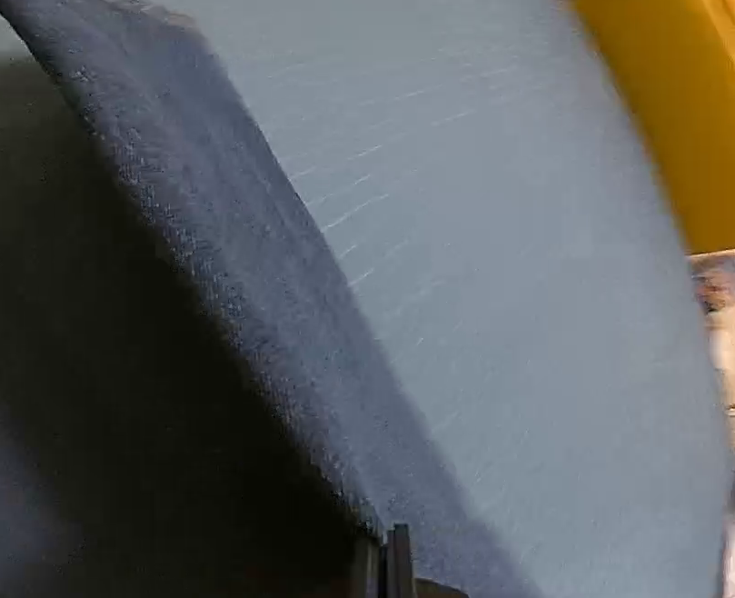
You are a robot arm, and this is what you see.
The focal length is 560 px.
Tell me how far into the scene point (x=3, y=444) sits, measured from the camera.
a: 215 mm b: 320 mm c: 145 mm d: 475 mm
c
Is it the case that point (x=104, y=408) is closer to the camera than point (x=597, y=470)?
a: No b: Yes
b
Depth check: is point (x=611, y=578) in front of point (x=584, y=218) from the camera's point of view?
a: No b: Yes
b
